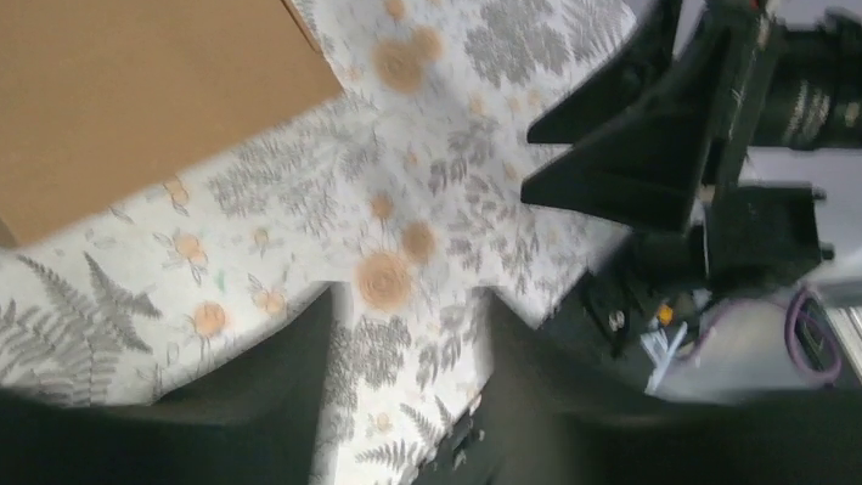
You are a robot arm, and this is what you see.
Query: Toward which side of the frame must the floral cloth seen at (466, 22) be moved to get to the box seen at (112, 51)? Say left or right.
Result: Left.
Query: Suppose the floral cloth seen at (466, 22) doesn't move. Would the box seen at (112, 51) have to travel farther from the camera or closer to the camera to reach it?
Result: Farther.
